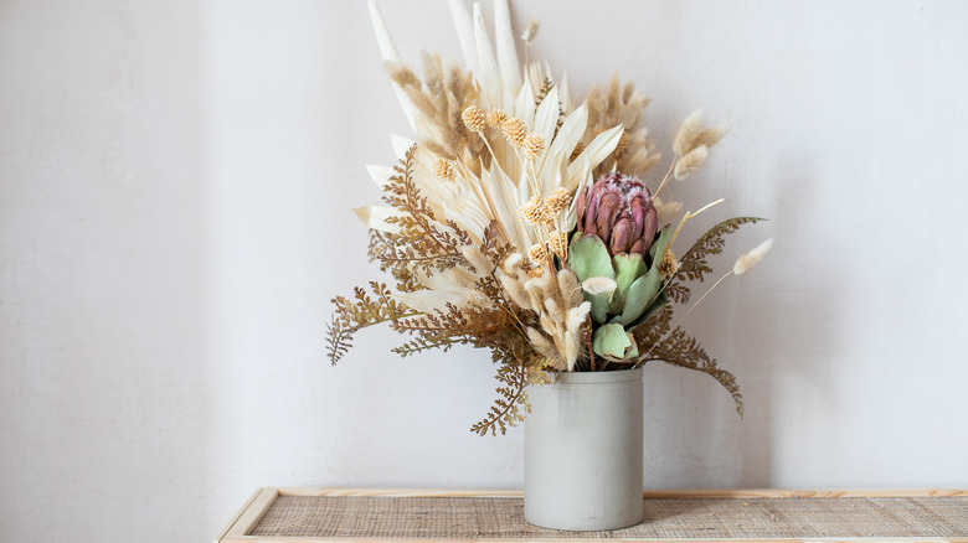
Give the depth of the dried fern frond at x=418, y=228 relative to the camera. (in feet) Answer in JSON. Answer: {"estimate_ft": 4.1}
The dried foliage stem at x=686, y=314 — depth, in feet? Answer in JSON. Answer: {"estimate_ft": 4.6}
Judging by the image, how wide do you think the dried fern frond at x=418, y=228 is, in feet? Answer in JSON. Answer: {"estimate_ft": 0.3}
